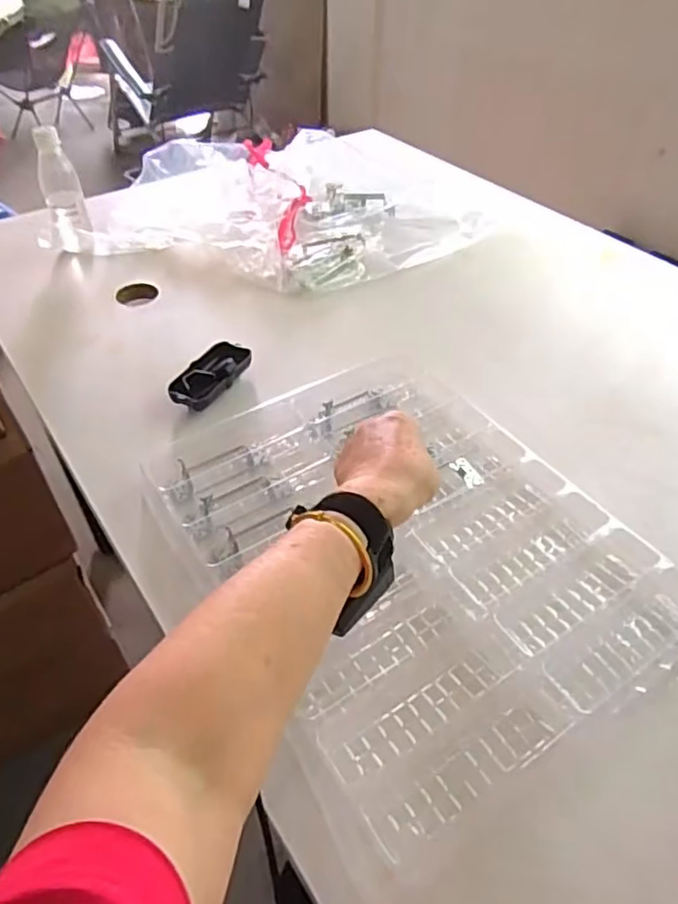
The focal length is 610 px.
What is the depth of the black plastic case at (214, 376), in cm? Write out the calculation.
Opposite edges: (178, 404), (240, 345)
Real span ≈ 10.2 cm
Span in the image = √((240 − 178)² + (404 − 345)²) = 86 px
Distance from the camera = focal length × real span / span in the image = 610 × 10.2 / 86 = 72.3 cm
